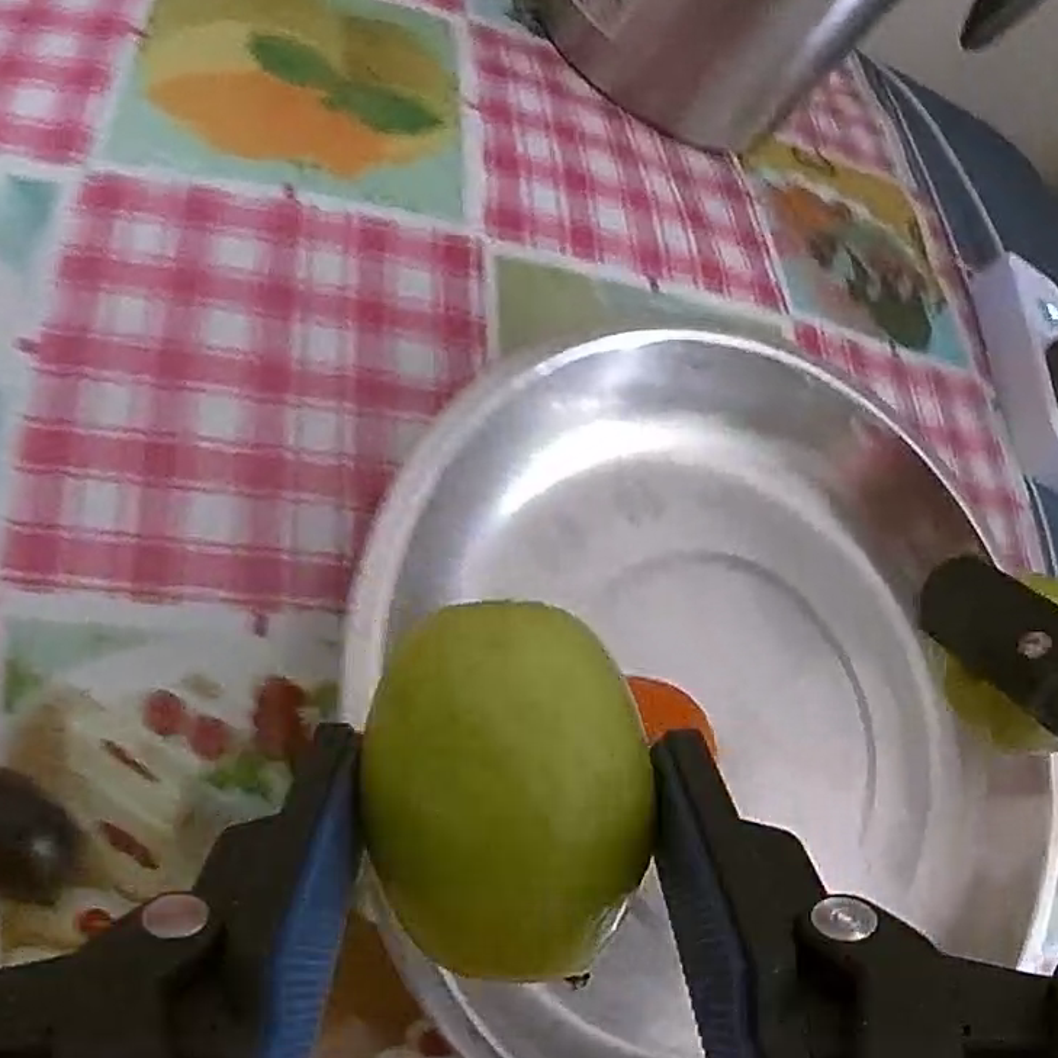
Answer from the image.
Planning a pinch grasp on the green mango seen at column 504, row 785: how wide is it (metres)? 0.035 metres.
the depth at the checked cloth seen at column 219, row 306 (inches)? 8.8 inches.
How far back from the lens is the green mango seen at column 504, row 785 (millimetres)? 97 millimetres.
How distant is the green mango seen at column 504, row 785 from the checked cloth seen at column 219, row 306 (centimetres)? 17.0 centimetres.
